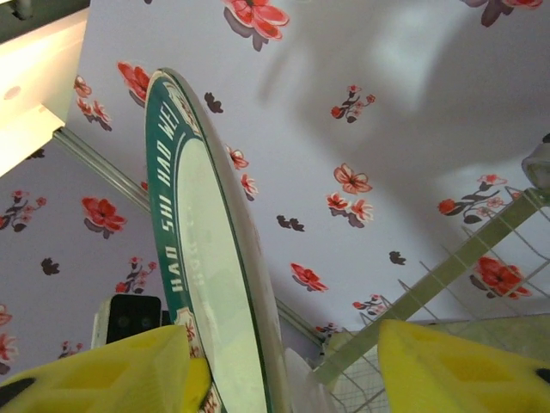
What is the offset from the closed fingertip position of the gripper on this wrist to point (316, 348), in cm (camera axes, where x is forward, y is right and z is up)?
(96.1, 12.3, -41.1)

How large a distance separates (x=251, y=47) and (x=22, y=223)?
651 mm

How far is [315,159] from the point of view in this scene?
0.584m

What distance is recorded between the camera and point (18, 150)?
109.30 inches

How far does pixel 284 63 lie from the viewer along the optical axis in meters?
0.483

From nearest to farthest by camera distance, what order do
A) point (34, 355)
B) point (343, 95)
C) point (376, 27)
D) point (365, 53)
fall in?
point (376, 27)
point (365, 53)
point (343, 95)
point (34, 355)

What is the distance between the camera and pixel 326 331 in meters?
1.035

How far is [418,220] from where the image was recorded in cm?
58.1

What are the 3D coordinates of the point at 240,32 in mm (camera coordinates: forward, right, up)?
(478, -53, 251)

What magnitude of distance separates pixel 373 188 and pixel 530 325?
38.9cm

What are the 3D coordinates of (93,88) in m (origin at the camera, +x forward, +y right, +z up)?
(0.697, -0.387, 0.250)

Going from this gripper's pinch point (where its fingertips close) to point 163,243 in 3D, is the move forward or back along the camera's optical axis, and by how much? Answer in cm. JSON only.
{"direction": "forward", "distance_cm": 12.2}

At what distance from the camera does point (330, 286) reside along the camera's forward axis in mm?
843

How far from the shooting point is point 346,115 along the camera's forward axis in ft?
1.640

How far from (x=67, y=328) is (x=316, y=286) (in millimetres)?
587

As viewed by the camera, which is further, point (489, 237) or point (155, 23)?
point (155, 23)

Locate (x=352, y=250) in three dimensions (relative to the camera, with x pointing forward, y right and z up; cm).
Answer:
(71.3, 16.1, -9.3)

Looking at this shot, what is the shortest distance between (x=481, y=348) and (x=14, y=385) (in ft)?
0.308

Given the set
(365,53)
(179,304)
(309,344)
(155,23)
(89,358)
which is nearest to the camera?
(89,358)

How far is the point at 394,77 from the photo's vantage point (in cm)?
43.1

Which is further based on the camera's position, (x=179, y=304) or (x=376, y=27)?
(x=376, y=27)

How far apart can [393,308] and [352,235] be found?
12.18 inches

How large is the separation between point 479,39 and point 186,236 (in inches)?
15.07

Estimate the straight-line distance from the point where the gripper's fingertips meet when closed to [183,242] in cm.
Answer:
11.8

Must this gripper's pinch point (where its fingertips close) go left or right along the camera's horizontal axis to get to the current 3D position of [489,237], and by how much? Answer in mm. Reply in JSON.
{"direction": "right", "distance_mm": 231}

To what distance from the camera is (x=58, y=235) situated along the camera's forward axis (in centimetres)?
77.7

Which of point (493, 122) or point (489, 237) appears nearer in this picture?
point (489, 237)
